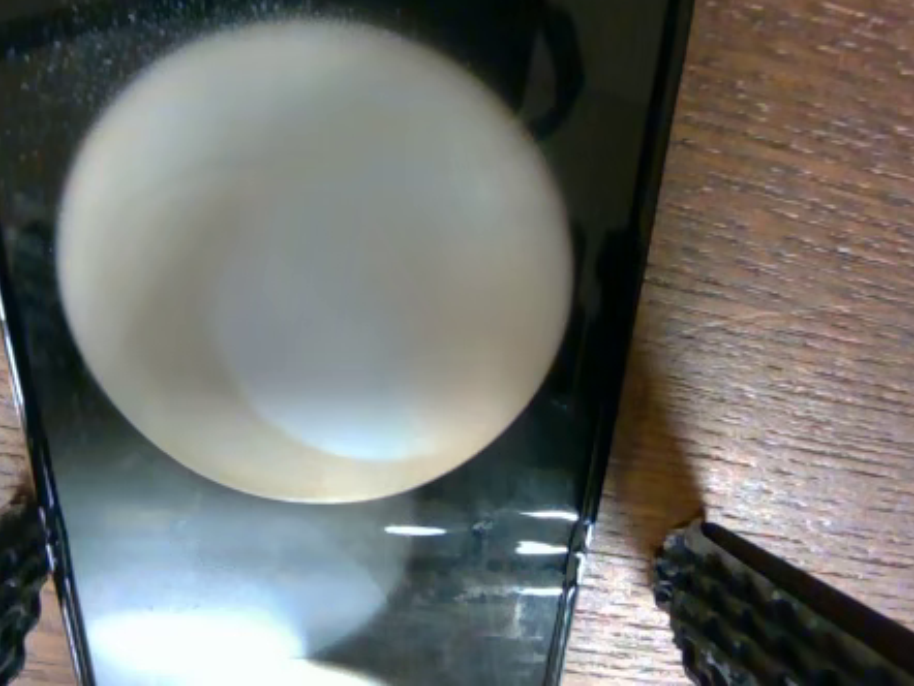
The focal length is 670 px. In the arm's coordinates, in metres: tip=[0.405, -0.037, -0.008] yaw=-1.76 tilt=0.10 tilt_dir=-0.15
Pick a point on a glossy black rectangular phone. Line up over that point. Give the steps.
Glossy black rectangular phone: at (406, 589)
Going straight down, the gripper lands at: (362, 551)
Error right in the picture ≈ 0.007 m
Error up in the picture ≈ -0.008 m
Picture right, in the arm's axes = (cos(yaw), sin(yaw)) = (cos(-1.76), sin(-1.76)) = (-0.188, -0.982)
Picture up, in the arm's axes = (-sin(yaw), cos(yaw)) = (0.982, -0.188)
Move = error right × picture right + error up × picture up = 0.007 × (-0.188, -0.982) + (-0.008) × (0.982, -0.188) = (-0.009, -0.005) m
New position = tip + move = (0.405, -0.037) + (-0.009, -0.005) = (0.396, -0.042) m
Distance to move = √((-0.009)² + (-0.005)²) = 0.010 m
Lined up already (within 0.02 m)? 0.010 < 0.02, so yes
